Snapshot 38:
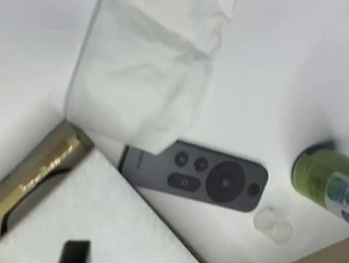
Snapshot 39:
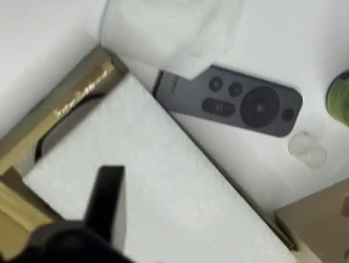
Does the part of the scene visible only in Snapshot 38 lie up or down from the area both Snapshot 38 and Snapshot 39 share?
Up.

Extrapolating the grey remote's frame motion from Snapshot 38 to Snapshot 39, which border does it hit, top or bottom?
Top.

